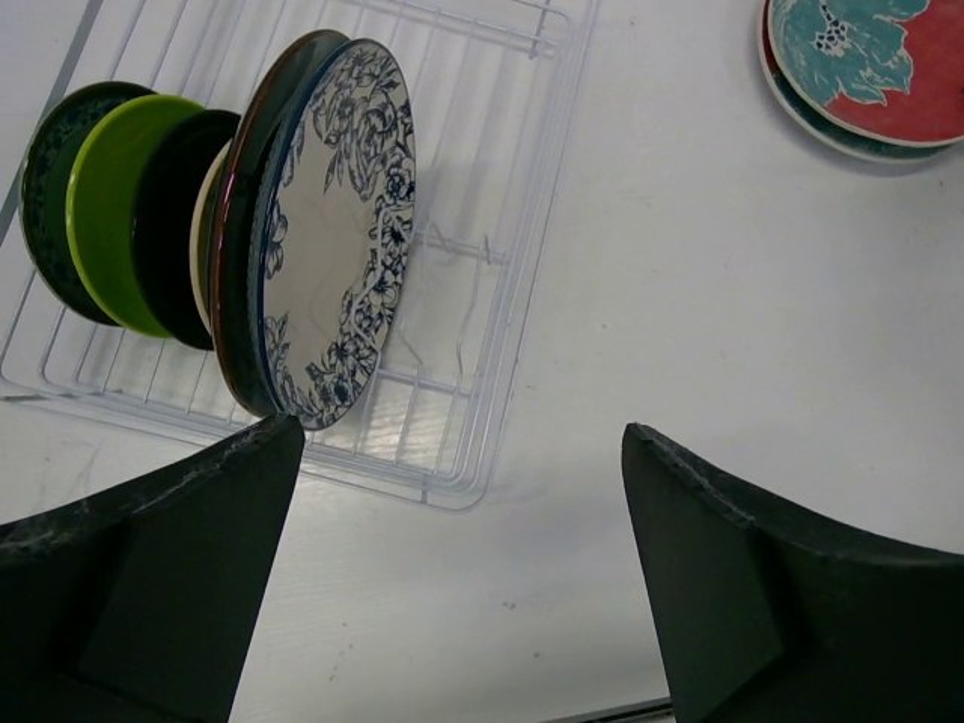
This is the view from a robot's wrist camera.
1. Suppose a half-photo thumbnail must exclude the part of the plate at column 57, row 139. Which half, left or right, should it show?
right
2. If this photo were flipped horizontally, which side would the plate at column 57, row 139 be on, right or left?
right
